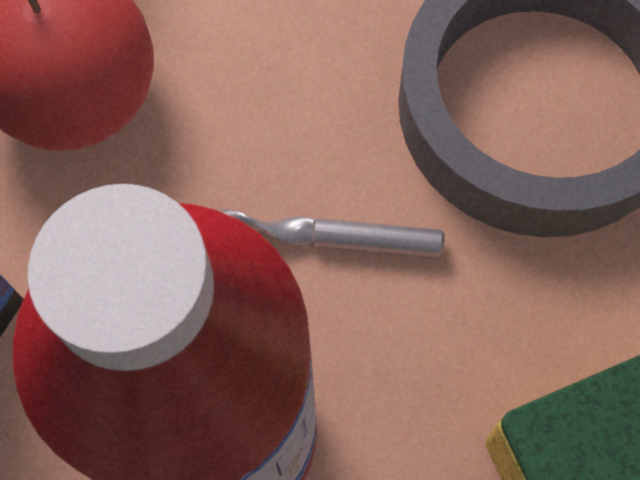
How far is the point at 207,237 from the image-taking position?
20.7cm

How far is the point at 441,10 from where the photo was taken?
13.77 inches

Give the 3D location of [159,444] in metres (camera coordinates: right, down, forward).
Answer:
(-0.031, 0.040, 0.202)

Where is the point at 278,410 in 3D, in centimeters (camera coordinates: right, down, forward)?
(-0.8, 3.5, 21.3)

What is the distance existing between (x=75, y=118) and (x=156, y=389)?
0.152 m

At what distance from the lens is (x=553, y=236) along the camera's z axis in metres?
0.346

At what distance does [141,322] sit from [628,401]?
166 mm

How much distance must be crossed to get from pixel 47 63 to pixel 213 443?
15.4 cm

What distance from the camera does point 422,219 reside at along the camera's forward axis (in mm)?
350

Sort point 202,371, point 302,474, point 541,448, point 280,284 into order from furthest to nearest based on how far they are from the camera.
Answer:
1. point 302,474
2. point 541,448
3. point 280,284
4. point 202,371

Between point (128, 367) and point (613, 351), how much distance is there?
7.81 inches

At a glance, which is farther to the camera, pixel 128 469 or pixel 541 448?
pixel 541 448

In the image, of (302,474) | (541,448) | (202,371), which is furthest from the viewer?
(302,474)

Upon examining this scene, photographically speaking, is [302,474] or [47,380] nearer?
[47,380]

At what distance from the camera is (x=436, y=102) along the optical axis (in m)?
0.338

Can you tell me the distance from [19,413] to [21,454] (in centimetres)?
1.3

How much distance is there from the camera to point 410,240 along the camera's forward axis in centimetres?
33.7

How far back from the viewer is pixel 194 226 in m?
0.179

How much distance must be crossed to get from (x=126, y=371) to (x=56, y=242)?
0.028 meters

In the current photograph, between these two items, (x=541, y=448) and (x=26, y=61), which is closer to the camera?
(x=541, y=448)

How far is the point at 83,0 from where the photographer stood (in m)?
0.318

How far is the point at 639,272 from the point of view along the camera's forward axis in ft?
1.123

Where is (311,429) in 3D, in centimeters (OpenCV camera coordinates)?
(-0.2, 5.1, 28.2)
